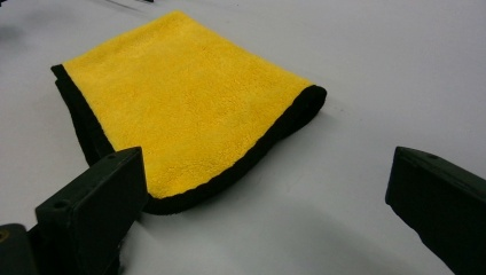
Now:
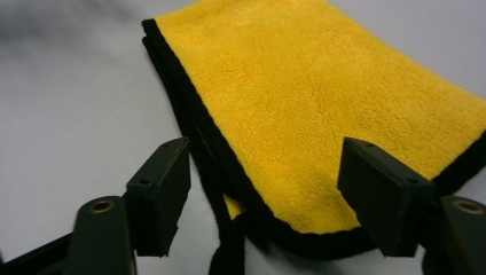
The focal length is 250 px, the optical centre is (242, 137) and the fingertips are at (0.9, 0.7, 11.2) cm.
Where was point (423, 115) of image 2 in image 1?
[262, 97]
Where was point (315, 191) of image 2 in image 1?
[172, 166]
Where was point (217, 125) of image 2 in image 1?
[106, 135]
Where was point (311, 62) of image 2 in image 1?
[187, 75]
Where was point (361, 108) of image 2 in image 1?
[220, 101]
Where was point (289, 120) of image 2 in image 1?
[164, 121]
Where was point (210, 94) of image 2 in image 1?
[105, 114]
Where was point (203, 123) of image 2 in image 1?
[95, 135]
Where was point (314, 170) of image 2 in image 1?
[176, 152]
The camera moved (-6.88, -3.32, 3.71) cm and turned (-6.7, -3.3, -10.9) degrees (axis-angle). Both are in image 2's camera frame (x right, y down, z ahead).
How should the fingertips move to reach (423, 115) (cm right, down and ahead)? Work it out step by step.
Match in image 1: (262, 97)
Lens distortion: small
Without the rotation = (262, 97) rotated by (6.7, 3.3, 10.9) degrees = (287, 72)
Shift in x = 287 − 423 = -136 px
Pixels from centre = 287 − 242 = 45 px
Depth = (focal length × move right − pixels from centre × move ahead) ÷ shift = (250 × (-6.88) − 45 × 3.71) ÷ (-136) = (-1720 − 166.95) ÷ (-136) = -1886.95 ÷ (-136) = 13.9 cm
Right of the camera = (x − centre x) × depth ÷ focal length = (423 − 242) × 13.9 ÷ 250 = 10.1 cm
Down from the camera = (y − centre y) × depth ÷ focal length = (115 − 137) × 13.9 ÷ 250 = -1.2 cm
From the fingertips = (right, down, depth) − fingertips = (10.1, -1.2, 13.9) − (0.9, 0.7, 11.2) = (9.2, -1.9, 2.7) cm
Between the fingers? no
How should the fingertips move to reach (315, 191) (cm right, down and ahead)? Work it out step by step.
Match in image 1: (172, 166)
Lens distortion: small
Without the rotation = (172, 166) rotated by (6.7, 3.3, 10.9) degrees = (186, 124)
Shift in x = 186 − 315 = -129 px
Pixels from centre = 186 − 242 = -56 px
Depth = (focal length × move right − pixels from centre × move ahead) ÷ shift = (250 × (-6.88) − (-56) × 3.71) ÷ (-129) = (-1720 − (-207.76)) ÷ (-129) = -1512.24 ÷ (-129) = 11.7 cm
Right of the camera = (x − centre x) × depth ÷ focal length = (315 − 242) × 11.7 ÷ 250 = 3.4 cm
Down from the camera = (y − centre y) × depth ÷ focal length = (191 − 137) × 11.7 ÷ 250 = 2.5 cm
From the fingertips = (right, down, depth) − fingertips = (3.4, 2.5, 11.7) − (0.9, 0.7, 11.2) = (2.5, 1.8, 0.5) cm
Between the fingers? no
